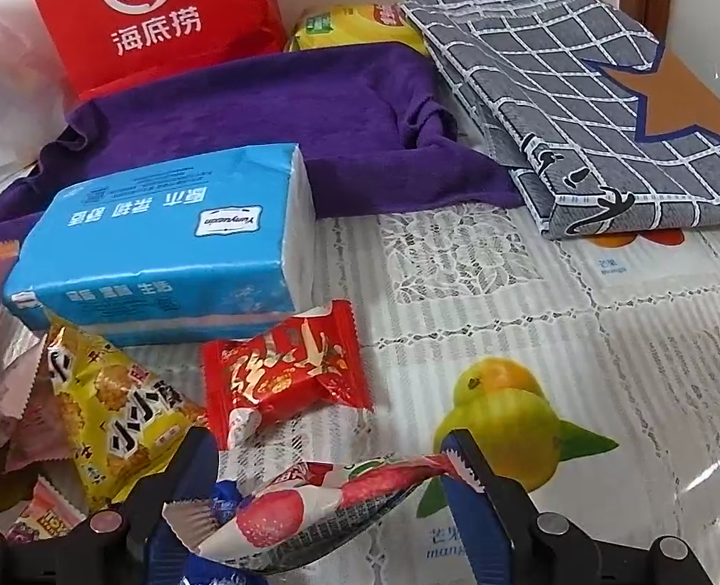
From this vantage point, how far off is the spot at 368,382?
0.185 meters

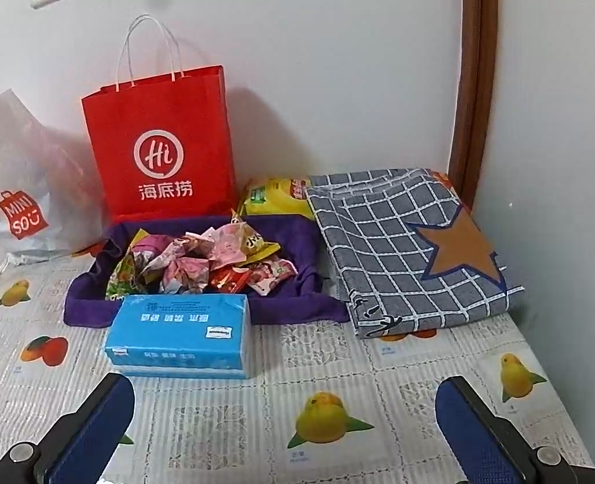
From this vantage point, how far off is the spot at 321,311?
0.438 meters

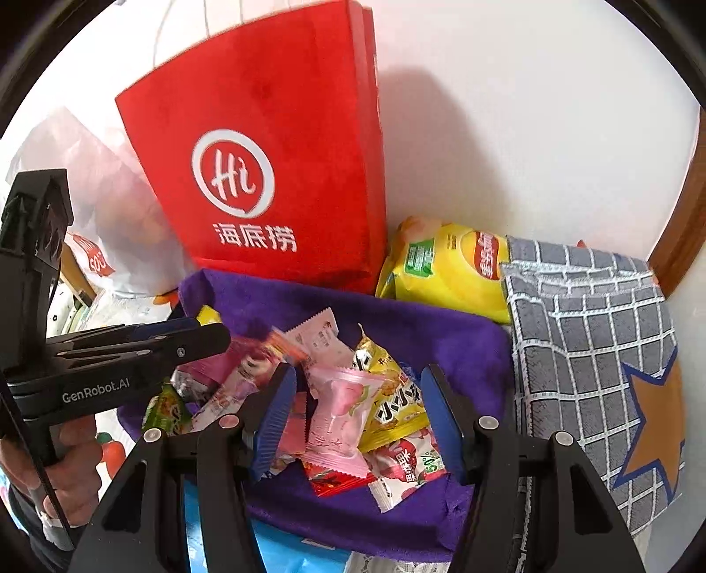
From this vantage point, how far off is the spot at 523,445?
0.065 meters

